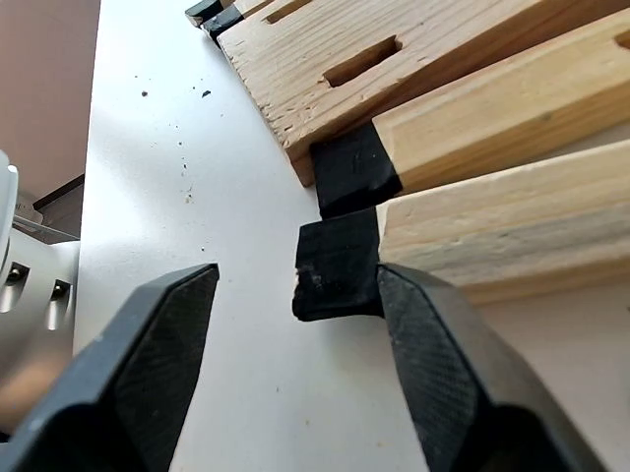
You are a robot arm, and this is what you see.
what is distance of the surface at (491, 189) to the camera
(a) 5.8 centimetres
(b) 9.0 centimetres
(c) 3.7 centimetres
(b)
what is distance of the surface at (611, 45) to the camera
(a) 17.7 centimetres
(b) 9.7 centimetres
(b)
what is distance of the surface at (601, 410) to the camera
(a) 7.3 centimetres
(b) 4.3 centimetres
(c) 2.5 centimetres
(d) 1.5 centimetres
(a)
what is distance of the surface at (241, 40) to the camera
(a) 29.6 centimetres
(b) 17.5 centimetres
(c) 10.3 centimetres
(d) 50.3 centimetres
(b)
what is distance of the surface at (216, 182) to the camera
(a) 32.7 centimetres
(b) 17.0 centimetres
(b)
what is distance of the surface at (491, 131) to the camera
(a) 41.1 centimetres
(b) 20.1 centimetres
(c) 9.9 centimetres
(c)
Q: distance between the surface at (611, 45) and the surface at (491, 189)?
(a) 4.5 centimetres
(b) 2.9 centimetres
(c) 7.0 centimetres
(c)
